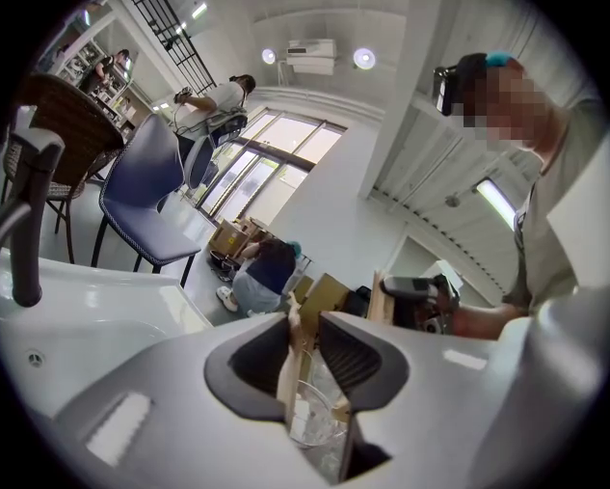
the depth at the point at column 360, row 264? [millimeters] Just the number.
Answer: 2514
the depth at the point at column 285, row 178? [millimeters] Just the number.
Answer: 3392
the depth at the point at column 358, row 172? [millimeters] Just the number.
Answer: 2873
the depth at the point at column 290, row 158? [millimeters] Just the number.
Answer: 3414
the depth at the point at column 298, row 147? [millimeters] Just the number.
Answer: 3520
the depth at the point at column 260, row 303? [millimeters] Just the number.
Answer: 979
